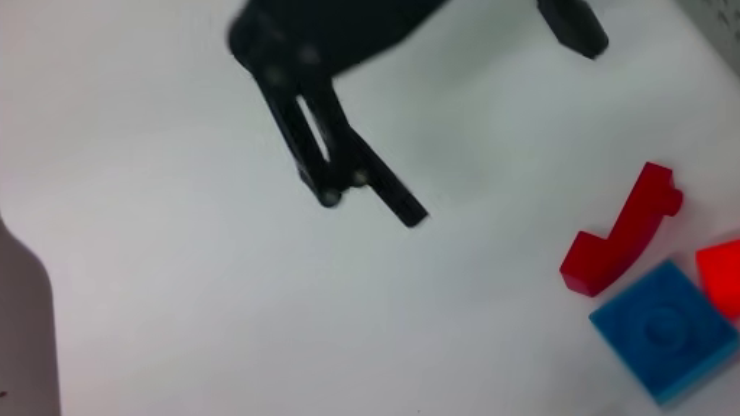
Prompt: Jaw opening for the blue block? I need it in mm. No need to be exact. Digits only.
Response: 31

